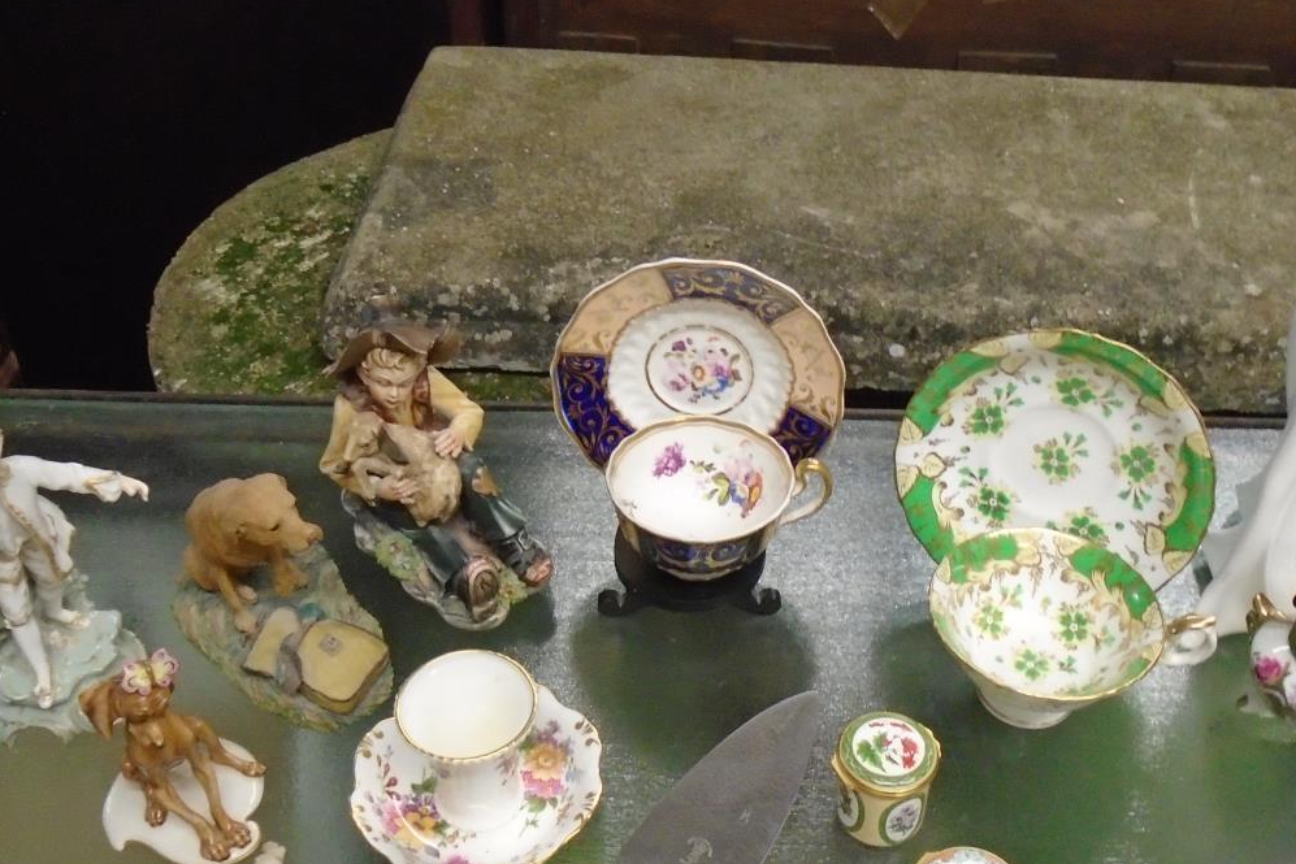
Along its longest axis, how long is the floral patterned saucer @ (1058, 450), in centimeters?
Approx. 14.2 centimeters.
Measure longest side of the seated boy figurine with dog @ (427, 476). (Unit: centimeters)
Approx. 13.7 centimeters.
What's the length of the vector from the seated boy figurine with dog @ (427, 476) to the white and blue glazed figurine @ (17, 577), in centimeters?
Approx. 16.8 centimeters.
